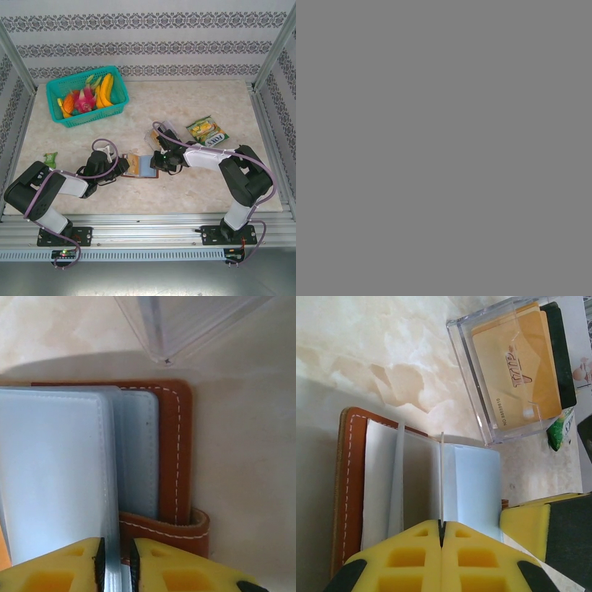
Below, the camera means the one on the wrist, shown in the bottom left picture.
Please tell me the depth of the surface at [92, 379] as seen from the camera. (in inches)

In camera coordinates, the surface at [92, 379] has a depth of 3.8 in.

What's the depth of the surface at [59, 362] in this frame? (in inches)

The surface at [59, 362] lies at roughly 3.9 in from the camera.

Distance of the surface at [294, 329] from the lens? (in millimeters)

From the lens, the surface at [294, 329] is about 72 mm away.

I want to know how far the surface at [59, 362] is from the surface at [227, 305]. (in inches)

The actual distance between the surface at [59, 362] and the surface at [227, 305] is close to 2.3 in.

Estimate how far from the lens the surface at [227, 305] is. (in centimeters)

The surface at [227, 305] has a depth from the camera of 7.6 cm.

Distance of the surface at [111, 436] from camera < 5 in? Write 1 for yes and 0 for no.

1

